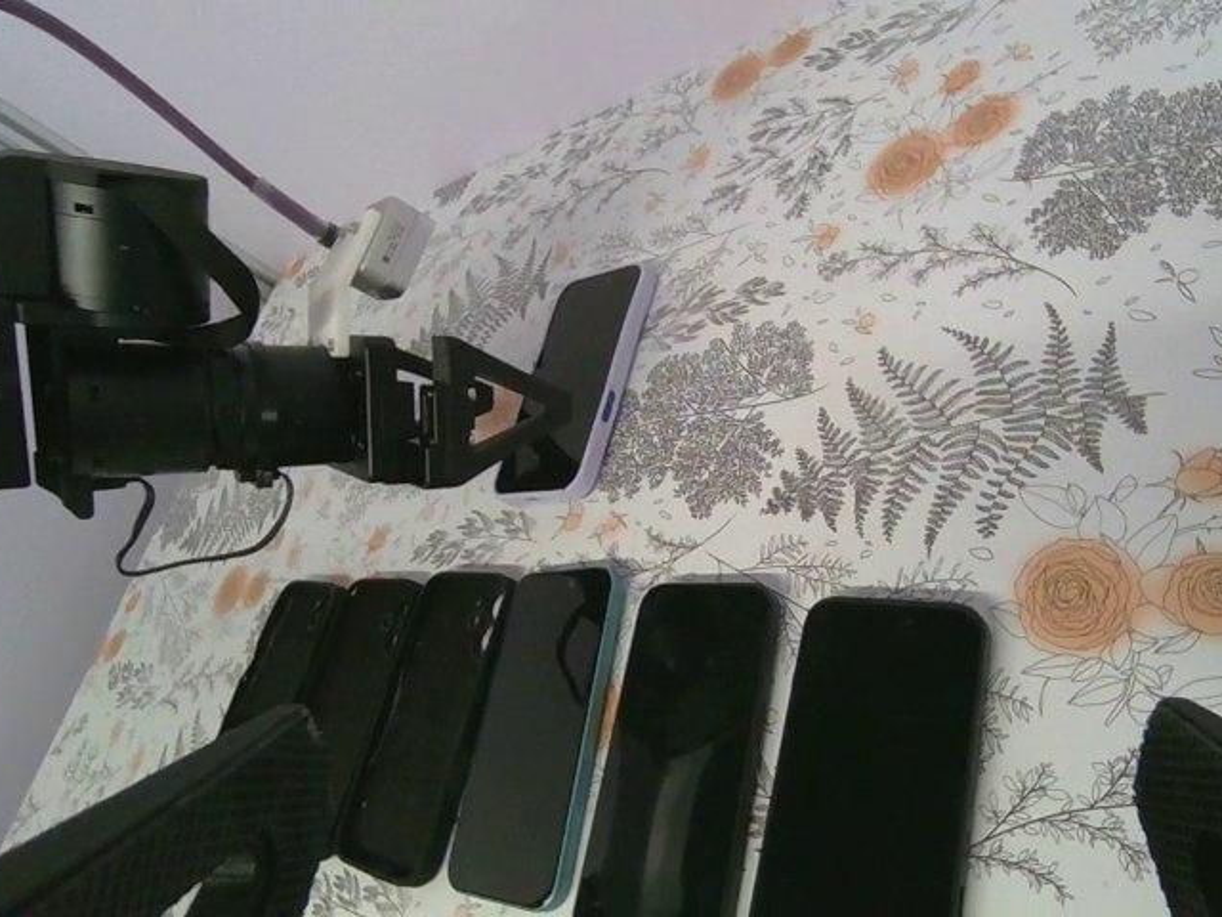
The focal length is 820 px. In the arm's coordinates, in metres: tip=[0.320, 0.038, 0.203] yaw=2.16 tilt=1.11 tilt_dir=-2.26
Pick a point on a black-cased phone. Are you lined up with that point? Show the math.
Black-cased phone: pixel (396, 826)
Where the gripper would land if lowered vertically: (1101, 906)
Offset right in the picture ≈ -0.318 m
Offset up in the picture ≈ 0.049 m
Picture right, in the arm's axes = (cos(yaw), sin(yaw)) = (cos(2.16), sin(2.16)) = (-0.556, 0.831)
Picture up, in the arm's axes = (-sin(yaw), cos(yaw)) = (-0.831, -0.556)
Move = offset right × picture right + offset up × picture up = -0.318 × (-0.556, 0.831) + 0.049 × (-0.831, -0.556) = (0.136, -0.292) m
New position = tip + move = (0.320, 0.038) + (0.136, -0.292) = (0.456, -0.254) m
Length of the move = √(0.136² + (-0.292)²) = 0.322 m
Lined up (within 0.02 m)? 0.322 ≥ 0.02, so no
